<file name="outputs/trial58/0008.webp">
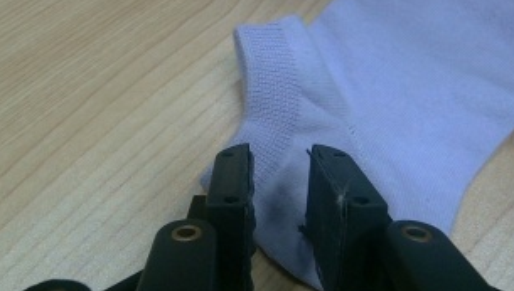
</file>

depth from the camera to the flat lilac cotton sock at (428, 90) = 0.136 meters
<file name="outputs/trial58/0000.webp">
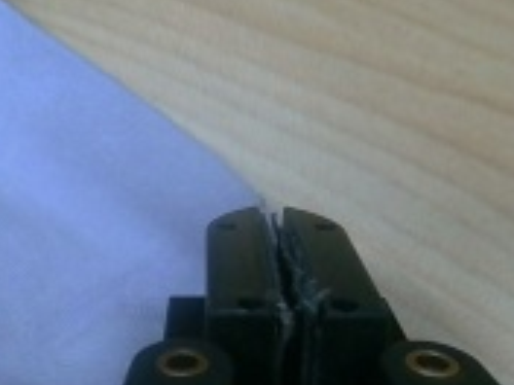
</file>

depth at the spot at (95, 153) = 0.142 meters
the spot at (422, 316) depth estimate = 0.129 meters
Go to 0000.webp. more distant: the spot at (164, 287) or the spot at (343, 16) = the spot at (343, 16)
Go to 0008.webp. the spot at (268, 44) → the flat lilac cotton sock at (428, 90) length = 0.065 meters
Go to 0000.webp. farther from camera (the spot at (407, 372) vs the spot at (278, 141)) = the spot at (278, 141)
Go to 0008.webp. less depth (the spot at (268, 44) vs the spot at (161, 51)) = the spot at (268, 44)
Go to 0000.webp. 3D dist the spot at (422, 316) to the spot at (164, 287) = 0.052 meters
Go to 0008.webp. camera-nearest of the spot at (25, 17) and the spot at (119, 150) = the spot at (119, 150)
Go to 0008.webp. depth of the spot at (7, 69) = 0.144 meters
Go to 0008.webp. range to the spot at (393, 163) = 0.107 meters
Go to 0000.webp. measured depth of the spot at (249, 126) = 0.151 meters
